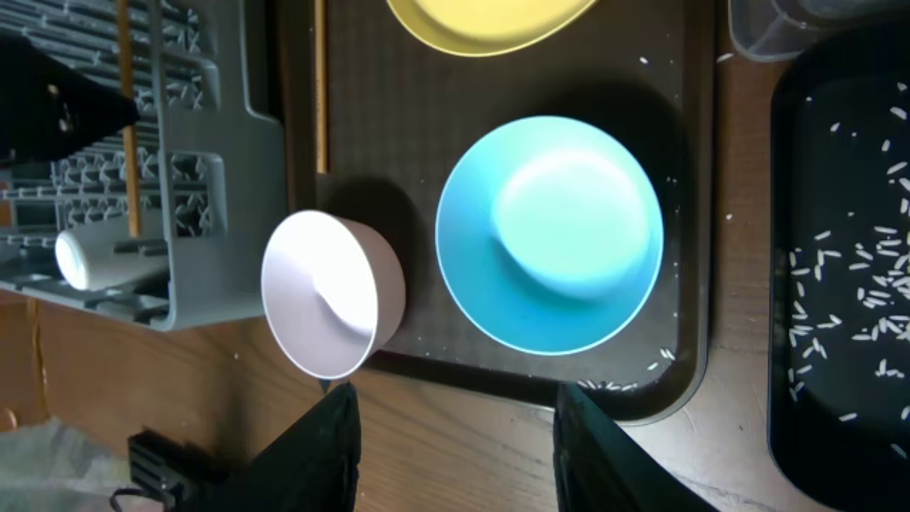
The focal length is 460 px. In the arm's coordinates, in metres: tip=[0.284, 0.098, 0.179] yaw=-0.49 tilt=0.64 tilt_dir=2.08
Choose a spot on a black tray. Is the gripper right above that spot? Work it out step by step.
Black tray: at (839, 461)
Where the gripper would land: (624, 296)
Offset right in the picture ≈ 0.093 m
Offset up in the picture ≈ -0.070 m
Picture right, in the arm's axes = (cos(yaw), sin(yaw)) = (cos(-0.49), sin(-0.49)) = (0.882, -0.471)
Picture up, in the arm's axes = (-sin(yaw), cos(yaw)) = (0.471, 0.882)
Move = offset right × picture right + offset up × picture up = 0.093 × (0.882, -0.471) + (-0.070) × (0.471, 0.882) = (0.049, -0.106) m
Target = tip + move = (0.284, 0.098) + (0.049, -0.106) = (0.333, -0.008) m
Length of the move = √(0.049² + (-0.106)²) = 0.117 m
Lined up (within 0.02 m)? 0.117 ≥ 0.02, so no
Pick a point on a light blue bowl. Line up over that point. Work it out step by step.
Light blue bowl: at (550, 222)
Where the gripper would land: (624, 296)
Offset right in the picture ≈ -0.047 m
Offset up in the picture ≈ 0.036 m
Picture right, in the arm's axes = (cos(yaw), sin(yaw)) = (cos(-0.49), sin(-0.49)) = (0.882, -0.471)
Picture up, in the arm's axes = (-sin(yaw), cos(yaw)) = (0.471, 0.882)
Move = offset right × picture right + offset up × picture up = -0.047 × (0.882, -0.471) + 0.036 × (0.471, 0.882) = (-0.024, 0.054) m
Target = tip + move = (0.284, 0.098) + (-0.024, 0.054) = (0.260, 0.152) m
Length of the move = √((-0.024)² + 0.054²) = 0.059 m
Lined up to begin with (within 0.02 m)? 0.059 ≥ 0.02, so no
